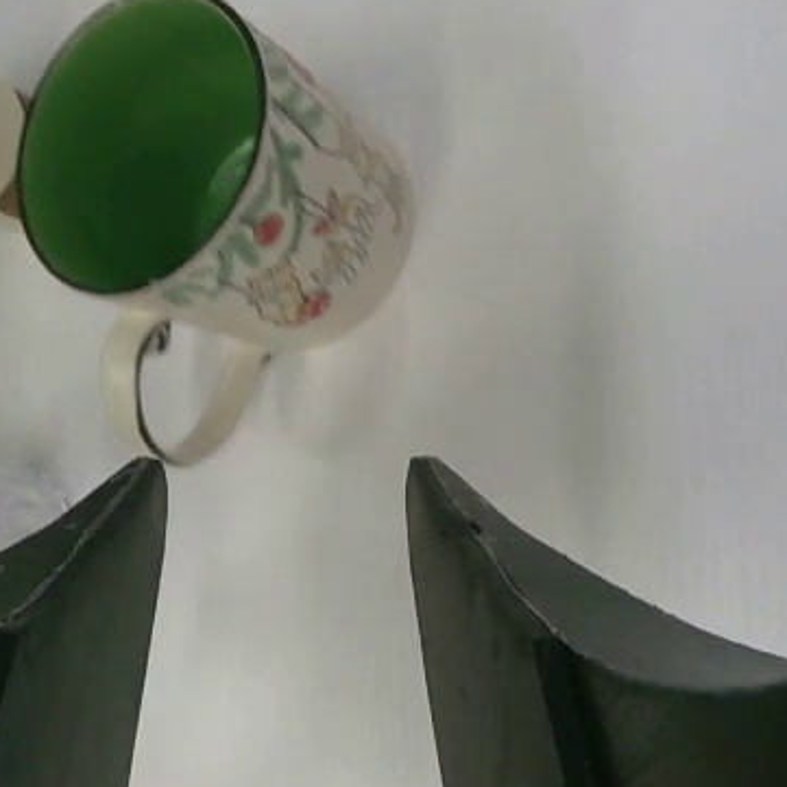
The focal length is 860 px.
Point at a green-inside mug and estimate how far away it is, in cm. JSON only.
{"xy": [201, 190], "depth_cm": 35.6}
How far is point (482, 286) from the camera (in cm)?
31.5
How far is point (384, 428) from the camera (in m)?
0.33
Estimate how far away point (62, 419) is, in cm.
41.0
